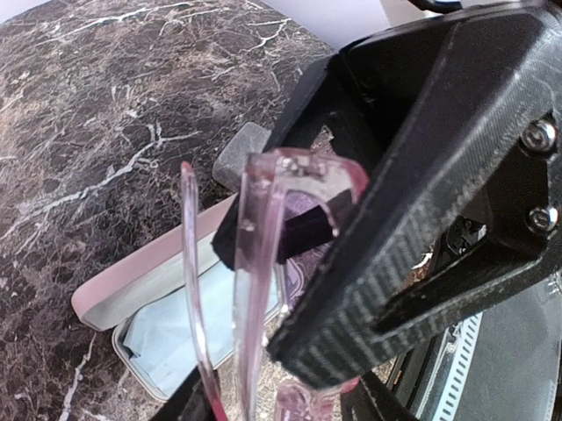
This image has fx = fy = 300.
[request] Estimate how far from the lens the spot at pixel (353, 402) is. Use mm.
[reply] Around 66 mm.
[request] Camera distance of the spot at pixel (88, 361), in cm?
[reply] Close to 17.7 cm.
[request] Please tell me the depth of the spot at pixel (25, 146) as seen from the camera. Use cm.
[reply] Roughly 22.3 cm from the viewpoint.
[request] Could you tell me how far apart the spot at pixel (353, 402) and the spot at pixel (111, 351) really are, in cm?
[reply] I'd say 19.6 cm.
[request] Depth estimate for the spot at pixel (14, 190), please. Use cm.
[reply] Approximately 20.3 cm.
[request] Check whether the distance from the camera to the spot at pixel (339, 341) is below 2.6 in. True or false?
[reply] True
